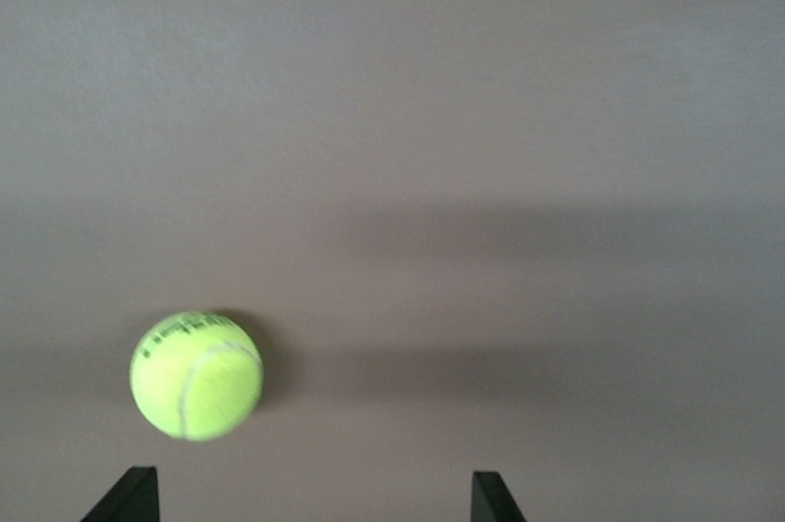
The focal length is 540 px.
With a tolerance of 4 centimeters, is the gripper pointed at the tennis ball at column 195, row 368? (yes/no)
No.
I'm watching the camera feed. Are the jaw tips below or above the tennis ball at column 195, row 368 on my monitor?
Below.
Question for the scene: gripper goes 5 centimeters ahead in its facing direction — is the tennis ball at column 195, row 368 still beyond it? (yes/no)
Yes.
